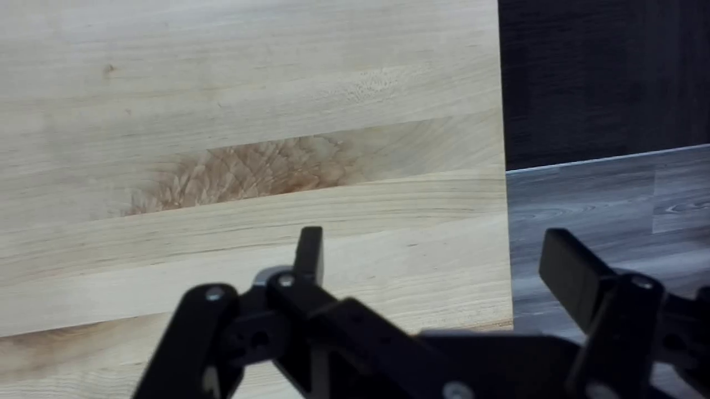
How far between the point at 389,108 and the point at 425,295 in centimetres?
16.2

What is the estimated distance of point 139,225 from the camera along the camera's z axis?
321 millimetres

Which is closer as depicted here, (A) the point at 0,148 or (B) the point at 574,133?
(A) the point at 0,148

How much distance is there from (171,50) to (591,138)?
1.282 m

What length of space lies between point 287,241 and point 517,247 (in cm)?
113.9

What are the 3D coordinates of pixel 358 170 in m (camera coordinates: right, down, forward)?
(0.000, -0.025, 0.325)

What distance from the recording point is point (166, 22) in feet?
0.950

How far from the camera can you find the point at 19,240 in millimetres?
317

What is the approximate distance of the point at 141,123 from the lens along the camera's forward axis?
0.304 metres

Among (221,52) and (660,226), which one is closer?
(221,52)

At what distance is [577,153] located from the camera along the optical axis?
125.6 centimetres

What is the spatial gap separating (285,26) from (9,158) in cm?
22.8

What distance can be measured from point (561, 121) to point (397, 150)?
43.14 inches

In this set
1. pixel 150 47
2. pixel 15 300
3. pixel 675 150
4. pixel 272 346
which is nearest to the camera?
pixel 272 346

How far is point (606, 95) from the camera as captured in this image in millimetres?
1223

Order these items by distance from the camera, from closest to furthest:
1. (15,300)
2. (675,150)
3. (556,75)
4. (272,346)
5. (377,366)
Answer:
(377,366) < (272,346) < (15,300) < (556,75) < (675,150)

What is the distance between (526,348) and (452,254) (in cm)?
26.0

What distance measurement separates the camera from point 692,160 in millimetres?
1287

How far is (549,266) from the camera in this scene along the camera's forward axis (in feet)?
0.507

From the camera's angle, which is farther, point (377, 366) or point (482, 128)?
point (482, 128)

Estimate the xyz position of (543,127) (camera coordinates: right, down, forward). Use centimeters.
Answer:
(56.2, -22.2, 123.0)

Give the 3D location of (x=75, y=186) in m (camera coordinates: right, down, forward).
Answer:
(-0.216, -0.011, 0.311)

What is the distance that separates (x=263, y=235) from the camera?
331 millimetres
